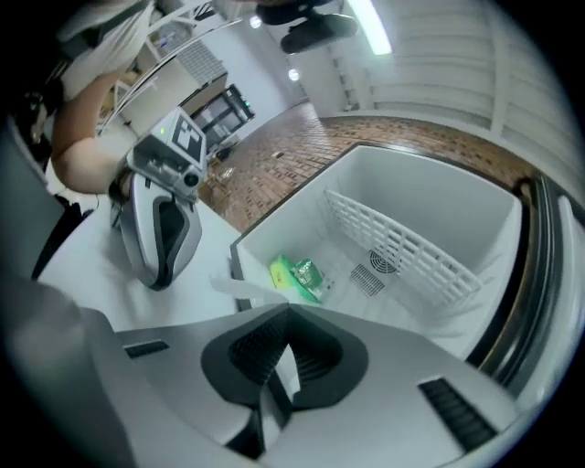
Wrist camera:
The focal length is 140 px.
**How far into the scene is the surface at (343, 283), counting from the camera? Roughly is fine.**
Somewhere near 31 centimeters.

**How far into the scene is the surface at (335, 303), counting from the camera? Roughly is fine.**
Somewhere near 30 centimeters.

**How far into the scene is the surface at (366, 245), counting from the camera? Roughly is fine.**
Somewhere near 32 centimeters.

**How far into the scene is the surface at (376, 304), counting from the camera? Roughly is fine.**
Somewhere near 25 centimeters.

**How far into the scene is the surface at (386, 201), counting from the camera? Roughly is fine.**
Somewhere near 33 centimeters.

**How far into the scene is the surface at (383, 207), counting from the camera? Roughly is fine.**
Somewhere near 34 centimeters.

